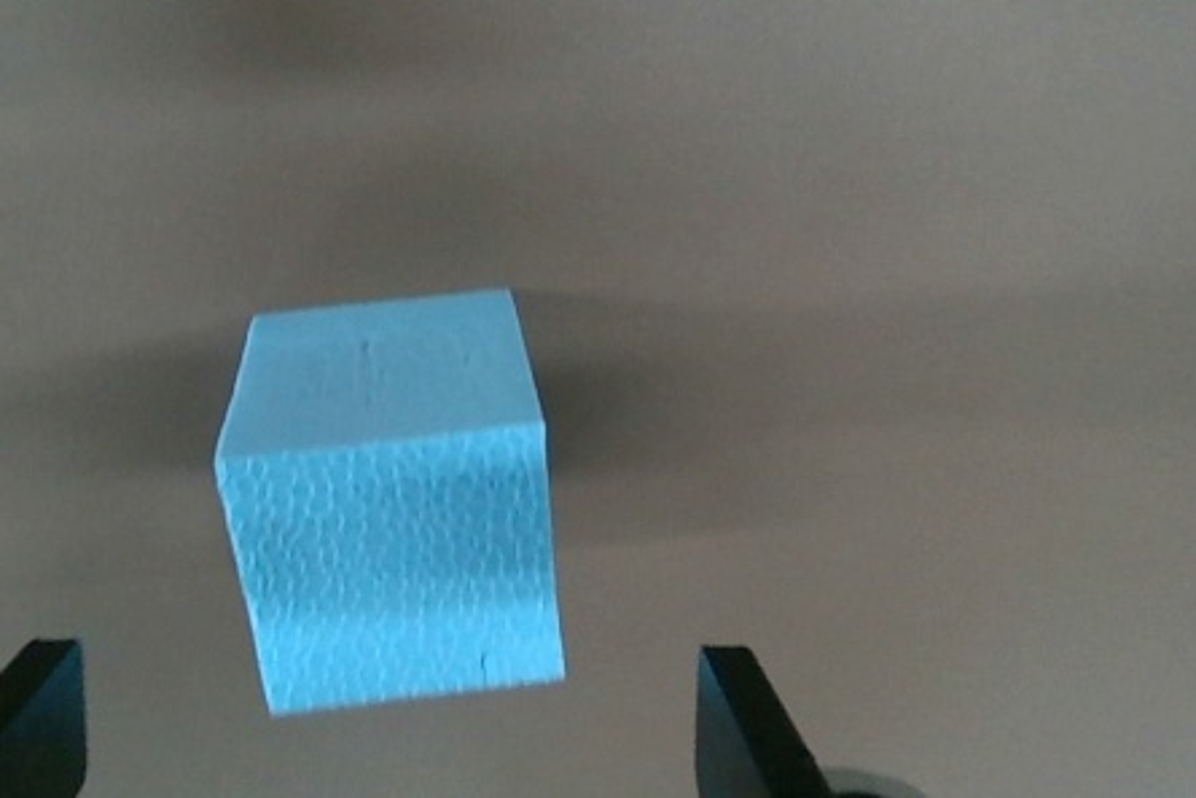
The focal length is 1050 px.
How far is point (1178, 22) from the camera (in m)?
0.223
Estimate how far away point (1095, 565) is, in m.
0.284
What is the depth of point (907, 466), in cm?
26.7
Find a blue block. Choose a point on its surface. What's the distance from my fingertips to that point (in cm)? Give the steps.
Where the fingertips would meet: at (394, 666), depth ~ 16.4 cm
Blue block: at (382, 447), depth ~ 18.5 cm
Forward = object depth - fingertip depth = 18.5 - 16.4 = 2.1 cm
Right of the fingertips ~ -0.3 cm
Down from the fingertips ~ -3.1 cm
Straight-line distance = sqrt(forward**2 + right**2 + down**2) = sqrt(2.1**2 + (-0.3)**2 + (-3.1)**2) = 3.8 cm
